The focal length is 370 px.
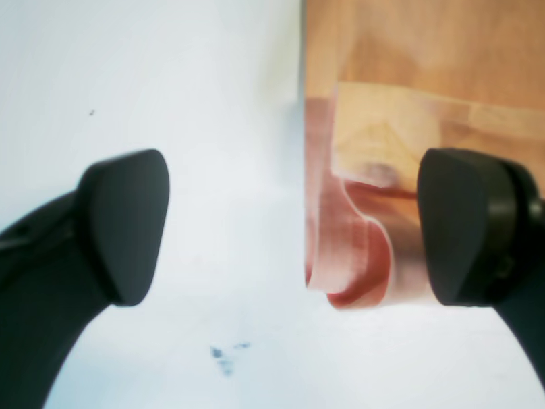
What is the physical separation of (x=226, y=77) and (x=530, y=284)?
0.139 metres

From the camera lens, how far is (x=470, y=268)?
0.228 ft

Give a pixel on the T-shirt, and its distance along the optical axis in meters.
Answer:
[506, 29], 0.124 meters

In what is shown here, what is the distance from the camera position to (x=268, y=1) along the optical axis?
0.160 m

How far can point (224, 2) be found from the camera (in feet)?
0.537

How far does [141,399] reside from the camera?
0.566 feet

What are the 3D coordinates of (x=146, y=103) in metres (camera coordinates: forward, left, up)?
(0.169, 0.056, 0.046)

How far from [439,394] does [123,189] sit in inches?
5.68

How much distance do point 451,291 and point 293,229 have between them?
87mm

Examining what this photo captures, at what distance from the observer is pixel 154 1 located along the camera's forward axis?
0.556 ft

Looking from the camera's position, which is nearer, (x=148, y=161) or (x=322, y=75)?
(x=148, y=161)

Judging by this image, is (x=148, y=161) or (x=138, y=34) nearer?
(x=148, y=161)

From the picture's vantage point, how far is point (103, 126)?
0.567 ft

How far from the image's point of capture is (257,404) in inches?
6.37

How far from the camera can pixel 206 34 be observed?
16.5cm

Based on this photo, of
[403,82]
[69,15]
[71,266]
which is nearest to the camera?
[71,266]

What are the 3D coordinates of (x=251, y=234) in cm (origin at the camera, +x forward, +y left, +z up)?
(16.1, 0.8, -1.3)

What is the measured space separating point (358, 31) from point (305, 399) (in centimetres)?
15.1
